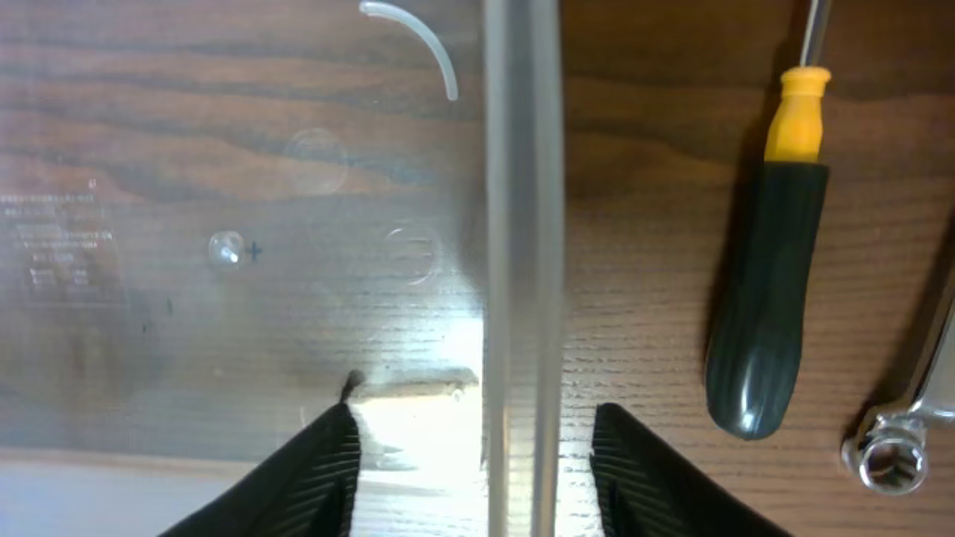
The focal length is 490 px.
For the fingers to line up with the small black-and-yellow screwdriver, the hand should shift 74 millimeters to the right.
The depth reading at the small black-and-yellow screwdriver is 127 millimeters.
